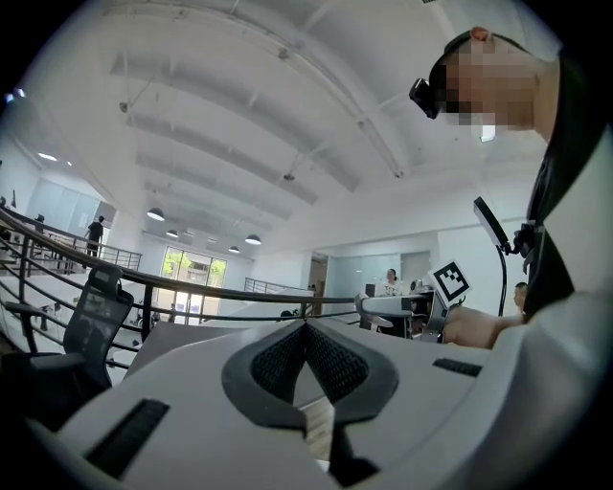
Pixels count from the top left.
Operator: Which of these is closer to the viewer: the spot at pixel <329, 152> or the spot at pixel <203, 253>? Answer in a sentence.
Robot: Of the spot at pixel <203, 253> and the spot at pixel <329, 152>, the one nearer the lens is the spot at pixel <329, 152>.
Operator: Which is farther out, the spot at pixel <379, 256> or the spot at pixel <281, 226>? Answer in a sentence.
Robot: When the spot at pixel <379, 256> and the spot at pixel <281, 226> are compared by camera distance, the farther is the spot at pixel <281, 226>.
Operator: Report the depth value at the spot at pixel <369, 232>. No need to be exact. Answer in a sentence.
Robot: In this image, the depth of the spot at pixel <369, 232> is roughly 3.0 m.
Operator: At what distance from the camera does the spot at pixel <238, 219> appear? No need to be exact. Answer in a sentence.
Robot: Along the camera's viewing axis, the spot at pixel <238, 219> is 5.6 m out.
Operator: Tell me how far into the scene the spot at pixel <210, 239> sits, measured from the camera. No need to be exact. Answer in a sentence.
Robot: The estimated depth of the spot at pixel <210, 239> from the camera is 6.2 m.
